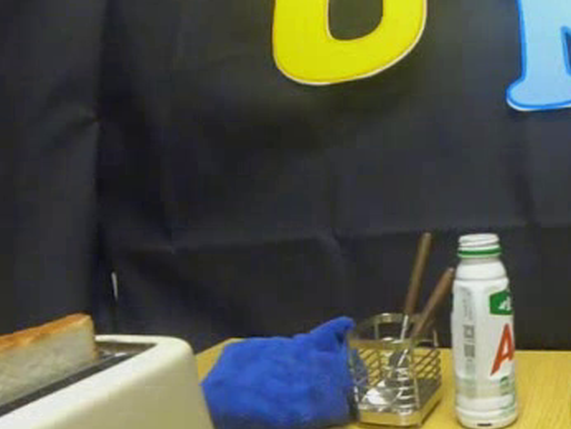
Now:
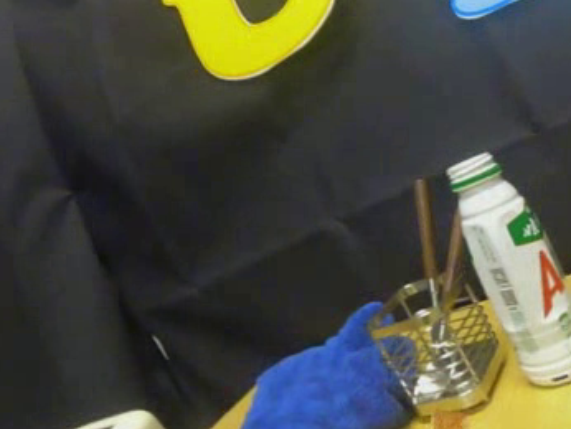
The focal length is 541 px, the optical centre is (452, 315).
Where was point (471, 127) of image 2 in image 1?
[477, 201]
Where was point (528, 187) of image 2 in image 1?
[510, 269]
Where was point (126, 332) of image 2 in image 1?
[92, 260]
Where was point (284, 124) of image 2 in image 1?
[321, 136]
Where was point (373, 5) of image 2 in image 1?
[443, 65]
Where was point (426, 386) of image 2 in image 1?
[374, 398]
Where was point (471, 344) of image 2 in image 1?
[421, 377]
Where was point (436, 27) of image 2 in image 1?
[486, 105]
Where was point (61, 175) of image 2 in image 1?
[95, 99]
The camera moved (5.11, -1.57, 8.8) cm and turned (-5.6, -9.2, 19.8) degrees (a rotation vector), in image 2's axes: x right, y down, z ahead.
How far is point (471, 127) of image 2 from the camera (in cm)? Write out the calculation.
Match in image 1: (477, 201)
Lens distortion: too large to triangulate
Depth ~ 63.0 cm
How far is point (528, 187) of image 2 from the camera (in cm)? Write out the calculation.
Match in image 1: (510, 269)
Lens distortion: too large to triangulate
Depth ~ 64.2 cm
